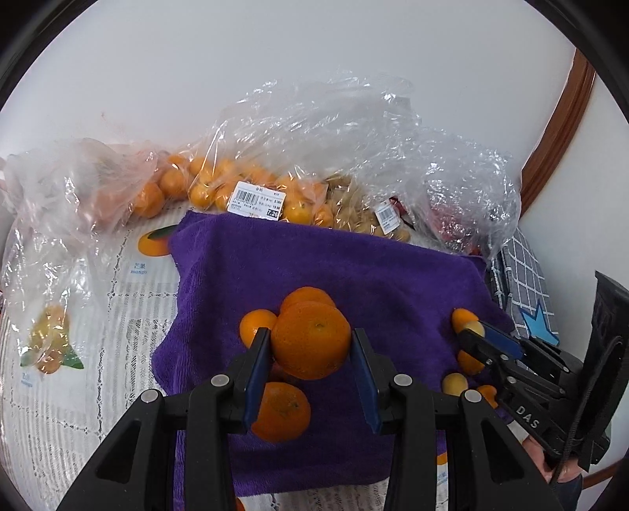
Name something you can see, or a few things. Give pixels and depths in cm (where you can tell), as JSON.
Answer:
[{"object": "mandarin", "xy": [311, 346], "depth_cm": 10.2}, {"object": "fruit-print tablecloth", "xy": [79, 393]}, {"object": "purple towel", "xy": [315, 267], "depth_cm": 23.5}, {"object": "held fruit", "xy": [307, 297]}]

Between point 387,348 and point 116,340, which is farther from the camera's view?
point 387,348

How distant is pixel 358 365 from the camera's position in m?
0.094

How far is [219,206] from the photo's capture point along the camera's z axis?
0.800 feet

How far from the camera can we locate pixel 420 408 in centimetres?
6.1

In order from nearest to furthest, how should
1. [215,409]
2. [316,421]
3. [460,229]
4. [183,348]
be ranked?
1. [215,409]
2. [183,348]
3. [316,421]
4. [460,229]

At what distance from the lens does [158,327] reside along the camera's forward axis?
0.534 feet

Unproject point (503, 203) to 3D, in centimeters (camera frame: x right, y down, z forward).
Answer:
(27.4, -9.8, 25.2)

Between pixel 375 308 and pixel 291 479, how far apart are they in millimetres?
172

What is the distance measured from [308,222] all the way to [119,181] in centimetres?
20.7

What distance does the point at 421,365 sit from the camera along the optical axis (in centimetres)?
20.3

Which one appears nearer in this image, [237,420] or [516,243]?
[237,420]

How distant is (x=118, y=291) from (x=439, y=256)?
34.9cm

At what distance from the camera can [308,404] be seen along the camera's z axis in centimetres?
13.8

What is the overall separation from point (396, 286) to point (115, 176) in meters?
0.319

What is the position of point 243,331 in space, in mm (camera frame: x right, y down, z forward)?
(-46, 41, 159)

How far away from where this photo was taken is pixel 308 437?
14.3cm

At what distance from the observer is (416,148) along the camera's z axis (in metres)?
0.275
